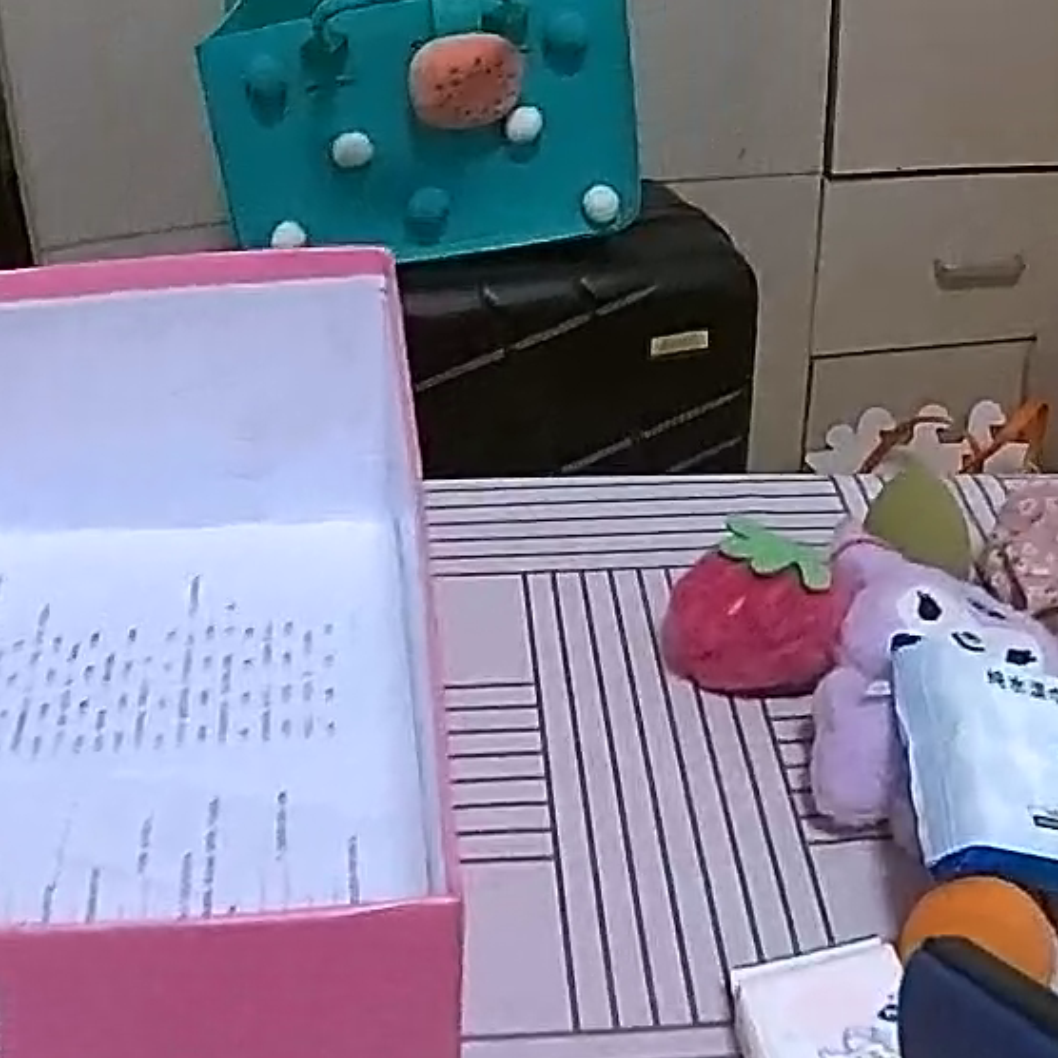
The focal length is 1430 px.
the red strawberry plush at pixel (748, 623)_width: 0.053 meters
estimated depth of the red strawberry plush at pixel (748, 623): 0.423 meters
depth reading for the small tissue pack at pixel (1055, 786): 0.345 meters
